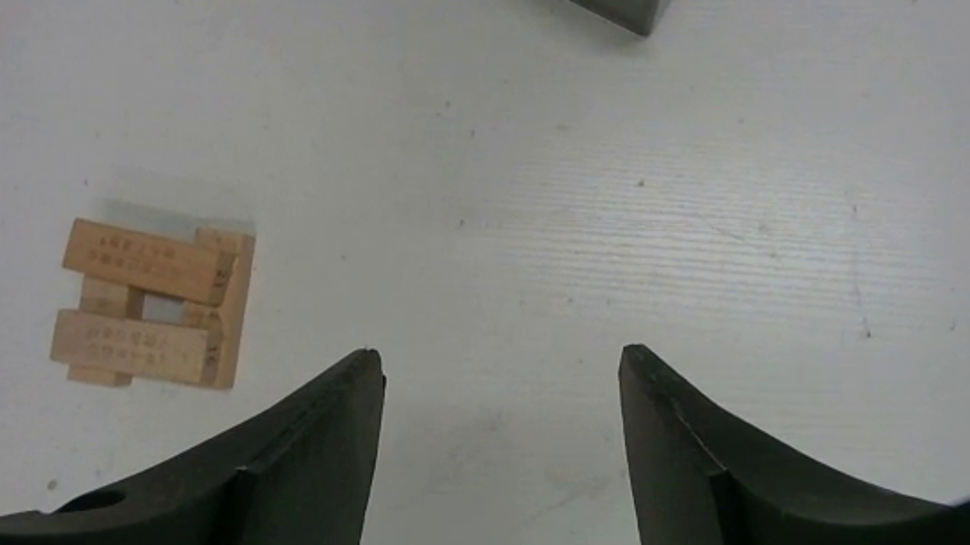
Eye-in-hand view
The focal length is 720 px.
More than 5 centimeters wide: is that true of the wood block at (154, 264)? Yes or no?
No
How long is the wood block at (154, 264) please? [cm]
Approx. 7.7 centimeters
What's the depth to the wood block at (154, 264)? [cm]
Approx. 32.4 centimeters
